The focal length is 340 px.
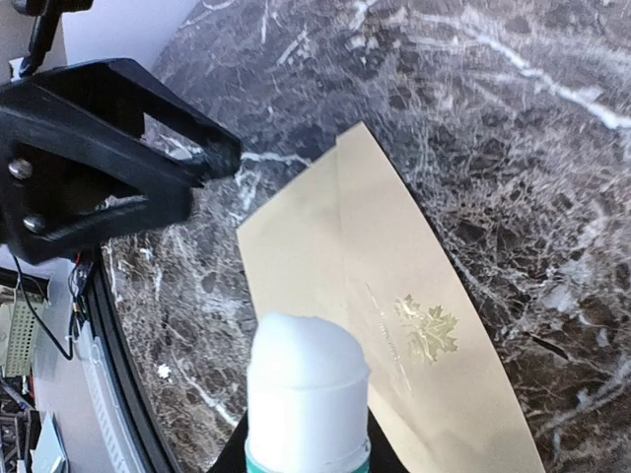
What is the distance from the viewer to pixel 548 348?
0.330 feet

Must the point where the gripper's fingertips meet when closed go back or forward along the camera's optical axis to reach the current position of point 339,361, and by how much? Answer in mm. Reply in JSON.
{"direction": "back", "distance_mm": 44}

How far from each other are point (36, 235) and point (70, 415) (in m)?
0.465

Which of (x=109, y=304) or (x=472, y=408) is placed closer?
(x=472, y=408)

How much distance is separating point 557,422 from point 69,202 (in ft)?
0.677

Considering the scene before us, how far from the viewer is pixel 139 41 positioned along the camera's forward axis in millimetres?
520

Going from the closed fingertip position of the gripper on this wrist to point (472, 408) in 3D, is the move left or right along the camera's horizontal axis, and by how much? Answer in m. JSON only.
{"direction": "right", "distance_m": 0.064}

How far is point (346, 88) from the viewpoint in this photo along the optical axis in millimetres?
203

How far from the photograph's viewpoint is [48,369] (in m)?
0.497

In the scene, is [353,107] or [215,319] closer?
[353,107]

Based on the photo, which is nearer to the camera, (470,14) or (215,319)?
(470,14)

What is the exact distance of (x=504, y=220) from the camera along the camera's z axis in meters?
0.125

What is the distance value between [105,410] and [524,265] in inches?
15.53

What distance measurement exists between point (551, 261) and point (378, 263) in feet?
0.255

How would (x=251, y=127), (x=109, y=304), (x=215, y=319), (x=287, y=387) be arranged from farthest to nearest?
(x=109, y=304)
(x=251, y=127)
(x=215, y=319)
(x=287, y=387)

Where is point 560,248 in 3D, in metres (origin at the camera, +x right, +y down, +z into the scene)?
(0.100, 0.005, 0.107)

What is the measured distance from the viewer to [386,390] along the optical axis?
133 millimetres

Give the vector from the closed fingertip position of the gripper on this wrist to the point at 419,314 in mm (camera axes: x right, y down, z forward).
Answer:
(47, -19, 41)

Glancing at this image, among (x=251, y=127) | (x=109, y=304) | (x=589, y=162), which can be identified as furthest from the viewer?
(x=109, y=304)

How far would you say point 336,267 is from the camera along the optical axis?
0.167 metres

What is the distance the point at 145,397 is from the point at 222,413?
232 millimetres

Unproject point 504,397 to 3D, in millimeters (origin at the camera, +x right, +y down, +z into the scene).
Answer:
(75, 61, 103)

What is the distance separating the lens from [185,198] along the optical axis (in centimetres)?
8.9

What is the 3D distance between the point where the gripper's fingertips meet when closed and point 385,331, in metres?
0.060

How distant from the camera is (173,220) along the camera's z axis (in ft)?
0.308

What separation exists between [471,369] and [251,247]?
0.146m

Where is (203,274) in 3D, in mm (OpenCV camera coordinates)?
(-75, 27, 239)
